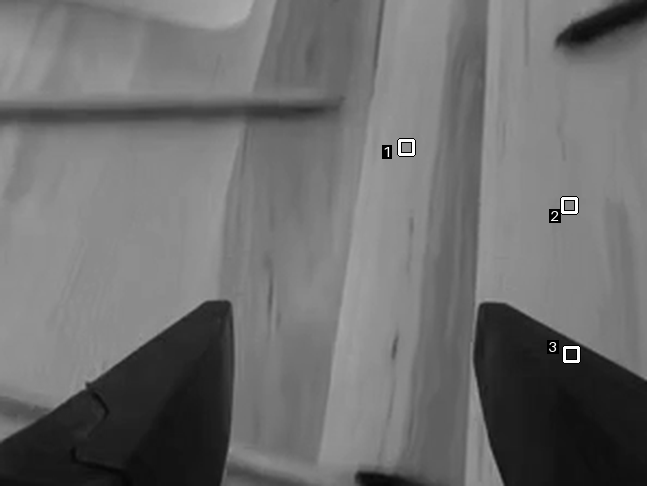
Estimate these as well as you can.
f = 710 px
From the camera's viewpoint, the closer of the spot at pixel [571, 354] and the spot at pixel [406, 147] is the spot at pixel [571, 354].
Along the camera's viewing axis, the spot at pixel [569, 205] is 0.260 m out.
